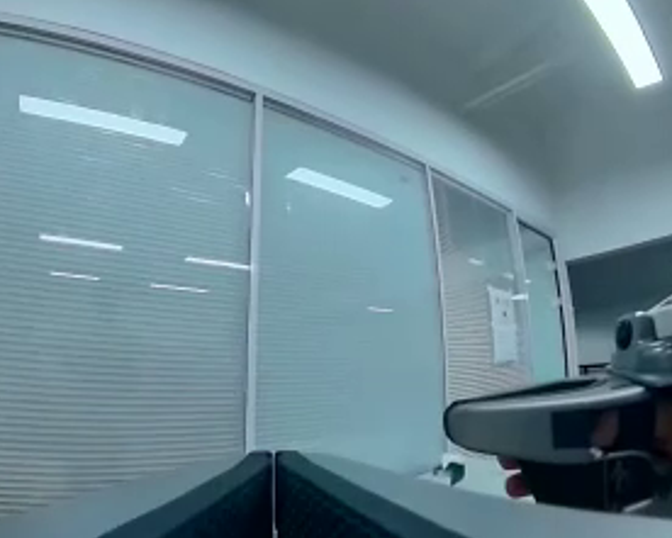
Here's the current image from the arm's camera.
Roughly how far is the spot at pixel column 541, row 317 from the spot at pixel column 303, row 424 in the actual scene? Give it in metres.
2.432 m.
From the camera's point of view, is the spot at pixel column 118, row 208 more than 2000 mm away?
No.
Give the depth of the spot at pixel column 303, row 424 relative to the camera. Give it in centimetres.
127.0 cm.
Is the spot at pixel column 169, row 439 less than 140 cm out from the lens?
Yes.
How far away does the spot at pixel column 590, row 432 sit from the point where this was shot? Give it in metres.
0.159 m.
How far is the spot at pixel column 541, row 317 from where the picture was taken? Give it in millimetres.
2891 mm.
